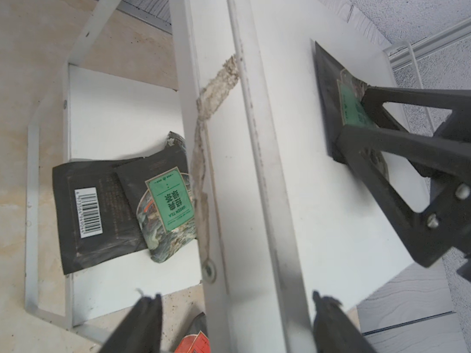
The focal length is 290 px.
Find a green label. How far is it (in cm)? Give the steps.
Location: (165, 186)
Opposite edges: (161, 174), (182, 224)
Apparent size = √((182 - 161)² + (224 - 174)²) = 54 px
Actual size ≈ 4.9 cm
Depth = focal length × actual size / apparent size = 290 × 4.9 / 54 = 26.3 cm
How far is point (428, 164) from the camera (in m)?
0.139
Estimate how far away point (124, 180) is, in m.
0.252
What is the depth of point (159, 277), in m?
0.259
